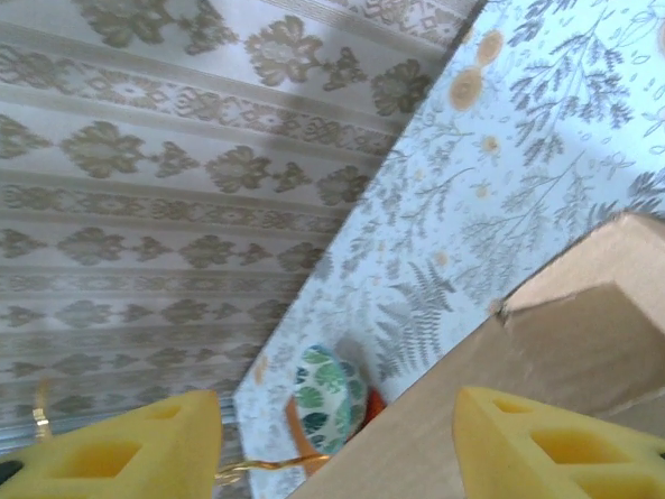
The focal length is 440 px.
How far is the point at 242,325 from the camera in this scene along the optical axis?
74.9 centimetres

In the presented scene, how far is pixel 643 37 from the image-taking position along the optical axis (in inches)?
11.31

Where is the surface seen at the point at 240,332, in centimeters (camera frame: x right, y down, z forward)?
(-16.0, 14.4, 76.5)

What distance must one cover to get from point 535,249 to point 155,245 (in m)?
0.42

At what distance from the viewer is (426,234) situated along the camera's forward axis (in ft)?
1.49

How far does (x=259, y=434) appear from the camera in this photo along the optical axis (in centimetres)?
79.8

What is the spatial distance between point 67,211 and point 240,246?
0.21m

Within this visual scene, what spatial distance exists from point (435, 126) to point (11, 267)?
0.49m

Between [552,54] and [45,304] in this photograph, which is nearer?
[552,54]

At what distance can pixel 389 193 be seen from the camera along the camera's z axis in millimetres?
507

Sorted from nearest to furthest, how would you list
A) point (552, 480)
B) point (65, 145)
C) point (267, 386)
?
point (552, 480)
point (65, 145)
point (267, 386)

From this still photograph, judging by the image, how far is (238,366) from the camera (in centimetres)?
86.5

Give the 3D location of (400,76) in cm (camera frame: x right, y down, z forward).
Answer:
(7.1, -18.0, 45.3)

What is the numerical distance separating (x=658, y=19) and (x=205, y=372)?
821mm

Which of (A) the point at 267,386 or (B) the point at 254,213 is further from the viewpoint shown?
(A) the point at 267,386

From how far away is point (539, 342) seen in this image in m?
0.17

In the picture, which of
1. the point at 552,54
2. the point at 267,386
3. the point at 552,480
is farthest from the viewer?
the point at 267,386

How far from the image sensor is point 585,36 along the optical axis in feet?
1.05

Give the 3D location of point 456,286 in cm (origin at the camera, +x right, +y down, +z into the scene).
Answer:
(11.8, 3.5, 41.7)

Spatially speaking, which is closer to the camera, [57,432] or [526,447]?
[526,447]

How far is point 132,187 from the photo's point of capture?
1.502 ft

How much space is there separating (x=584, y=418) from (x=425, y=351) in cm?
38.7

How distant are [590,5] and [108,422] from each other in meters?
0.39
